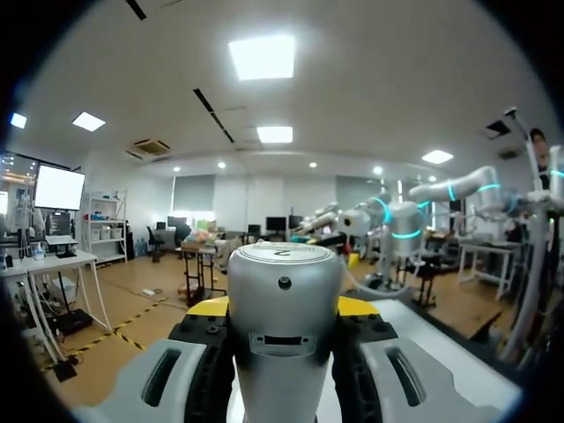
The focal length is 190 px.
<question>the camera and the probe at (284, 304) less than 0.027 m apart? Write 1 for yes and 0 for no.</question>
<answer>0</answer>
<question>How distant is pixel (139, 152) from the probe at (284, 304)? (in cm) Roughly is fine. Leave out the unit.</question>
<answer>483</answer>
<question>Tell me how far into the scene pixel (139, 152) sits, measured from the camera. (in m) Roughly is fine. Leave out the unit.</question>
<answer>3.13</answer>
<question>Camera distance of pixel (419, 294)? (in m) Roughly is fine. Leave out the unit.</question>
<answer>2.00</answer>
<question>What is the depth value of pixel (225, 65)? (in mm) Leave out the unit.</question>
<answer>1374</answer>
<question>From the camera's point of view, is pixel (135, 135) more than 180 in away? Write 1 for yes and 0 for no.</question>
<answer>0</answer>
